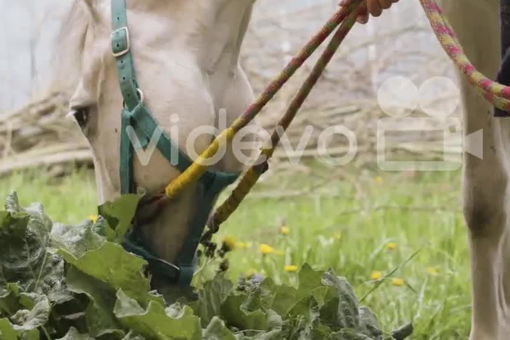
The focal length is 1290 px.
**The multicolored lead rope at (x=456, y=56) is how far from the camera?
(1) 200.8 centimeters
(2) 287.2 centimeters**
(1)

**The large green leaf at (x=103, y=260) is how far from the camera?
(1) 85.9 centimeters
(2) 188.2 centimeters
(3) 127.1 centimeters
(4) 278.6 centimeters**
(2)

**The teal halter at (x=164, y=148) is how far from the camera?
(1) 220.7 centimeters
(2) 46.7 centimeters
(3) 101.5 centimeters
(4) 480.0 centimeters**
(1)

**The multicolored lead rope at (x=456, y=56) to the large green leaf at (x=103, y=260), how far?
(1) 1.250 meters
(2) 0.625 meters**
(2)

